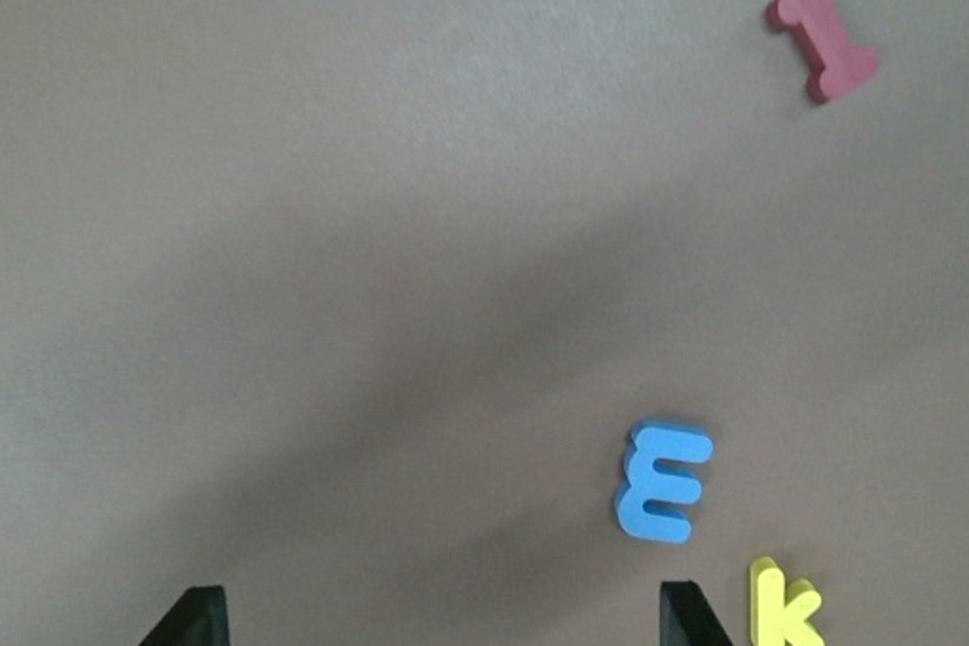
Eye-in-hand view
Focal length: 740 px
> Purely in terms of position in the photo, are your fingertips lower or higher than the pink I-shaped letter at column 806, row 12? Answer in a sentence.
The fingertips are lower in the photo.
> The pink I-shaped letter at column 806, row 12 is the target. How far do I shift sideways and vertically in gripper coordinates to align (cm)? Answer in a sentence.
To center the pink I-shaped letter at column 806, row 12 on the tool axis, the gripper moves 9.5 cm right and 14.0 cm up.
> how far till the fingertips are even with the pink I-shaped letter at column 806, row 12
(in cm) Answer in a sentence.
In the pointing direction, the distance still to close between the jaws and the pink I-shaped letter at column 806, row 12 is 4.7 cm.
